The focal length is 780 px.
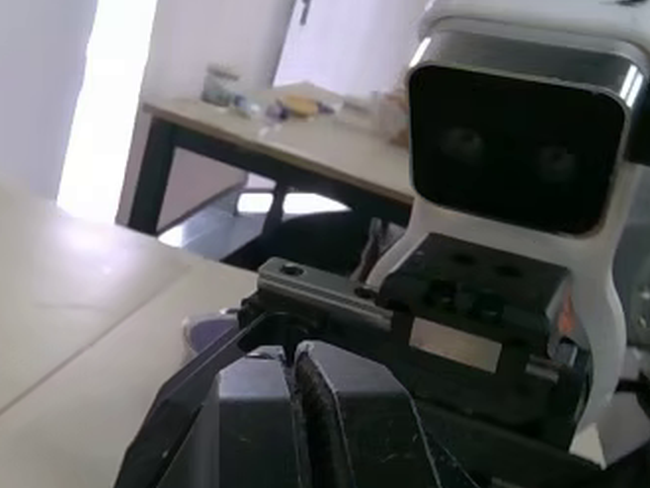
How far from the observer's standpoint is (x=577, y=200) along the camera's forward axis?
0.16 m

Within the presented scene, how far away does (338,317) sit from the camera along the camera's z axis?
0.583 feet

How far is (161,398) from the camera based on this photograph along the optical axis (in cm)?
15.8

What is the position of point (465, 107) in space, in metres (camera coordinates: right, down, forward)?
(0.026, -0.025, 0.154)

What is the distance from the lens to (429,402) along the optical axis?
6.68 inches

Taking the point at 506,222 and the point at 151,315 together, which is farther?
the point at 151,315

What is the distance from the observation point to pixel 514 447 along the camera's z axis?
0.16 meters

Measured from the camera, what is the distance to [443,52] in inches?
5.91

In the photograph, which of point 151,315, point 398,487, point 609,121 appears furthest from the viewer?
point 151,315

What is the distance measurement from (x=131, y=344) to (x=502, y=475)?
0.44 meters

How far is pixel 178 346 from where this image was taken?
58.2 cm

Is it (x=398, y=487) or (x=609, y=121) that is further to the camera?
(x=609, y=121)

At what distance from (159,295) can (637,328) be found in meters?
0.47

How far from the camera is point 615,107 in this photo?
142 millimetres

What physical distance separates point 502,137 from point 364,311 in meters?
0.05

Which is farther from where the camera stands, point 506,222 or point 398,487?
point 506,222

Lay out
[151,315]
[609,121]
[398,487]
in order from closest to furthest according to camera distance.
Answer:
[398,487] → [609,121] → [151,315]

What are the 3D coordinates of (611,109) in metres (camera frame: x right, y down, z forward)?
(0.048, -0.023, 0.142)

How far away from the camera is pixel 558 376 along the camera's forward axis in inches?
6.25

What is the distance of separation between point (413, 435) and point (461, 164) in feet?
0.34

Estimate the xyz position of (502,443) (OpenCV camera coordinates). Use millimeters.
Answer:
(36, 41, 161)

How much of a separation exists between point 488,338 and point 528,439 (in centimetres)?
2.2

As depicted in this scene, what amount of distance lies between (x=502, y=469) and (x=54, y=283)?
20.48 inches
